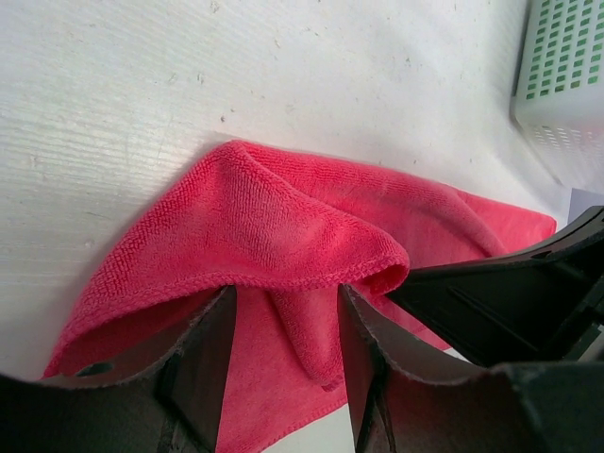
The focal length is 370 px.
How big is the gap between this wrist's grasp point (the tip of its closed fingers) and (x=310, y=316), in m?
0.045

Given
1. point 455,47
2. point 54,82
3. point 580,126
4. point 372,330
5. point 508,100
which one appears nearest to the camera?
point 372,330

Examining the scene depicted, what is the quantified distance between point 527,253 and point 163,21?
7.70 inches

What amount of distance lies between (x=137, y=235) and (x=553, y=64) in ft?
1.374

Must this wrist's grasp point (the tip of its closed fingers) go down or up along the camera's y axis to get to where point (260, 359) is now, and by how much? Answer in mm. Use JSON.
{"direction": "down", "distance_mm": 39}

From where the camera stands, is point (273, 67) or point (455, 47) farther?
point (455, 47)

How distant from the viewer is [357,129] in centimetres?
22.2

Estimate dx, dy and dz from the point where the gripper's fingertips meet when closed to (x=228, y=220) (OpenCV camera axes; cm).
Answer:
(-2.5, -2.8, 0.5)

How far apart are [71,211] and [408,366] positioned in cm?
11.6

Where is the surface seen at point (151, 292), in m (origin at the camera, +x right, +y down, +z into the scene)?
(-0.054, 0.022, 0.126)

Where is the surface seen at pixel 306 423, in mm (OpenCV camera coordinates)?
(-1, 111, 209)

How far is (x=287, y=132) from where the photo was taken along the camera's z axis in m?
0.184

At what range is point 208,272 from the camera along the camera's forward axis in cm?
14.4

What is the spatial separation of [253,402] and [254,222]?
0.302 feet

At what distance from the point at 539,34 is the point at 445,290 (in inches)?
13.69

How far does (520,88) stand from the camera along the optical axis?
0.389 metres

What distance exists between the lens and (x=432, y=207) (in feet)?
0.858

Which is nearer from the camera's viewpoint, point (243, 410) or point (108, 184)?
point (108, 184)

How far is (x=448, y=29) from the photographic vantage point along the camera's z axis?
0.289 m

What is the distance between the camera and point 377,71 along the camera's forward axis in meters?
0.231

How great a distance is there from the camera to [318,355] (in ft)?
0.636

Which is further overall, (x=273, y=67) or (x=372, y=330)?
(x=273, y=67)

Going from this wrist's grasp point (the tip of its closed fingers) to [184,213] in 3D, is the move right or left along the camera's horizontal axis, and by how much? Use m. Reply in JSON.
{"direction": "left", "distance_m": 0.040}

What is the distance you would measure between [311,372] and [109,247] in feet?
0.399

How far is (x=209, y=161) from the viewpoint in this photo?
0.148 m

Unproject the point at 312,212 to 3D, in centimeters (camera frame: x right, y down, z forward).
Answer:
(0.2, -0.8, 17.3)

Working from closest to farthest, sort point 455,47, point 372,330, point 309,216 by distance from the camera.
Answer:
1. point 372,330
2. point 309,216
3. point 455,47
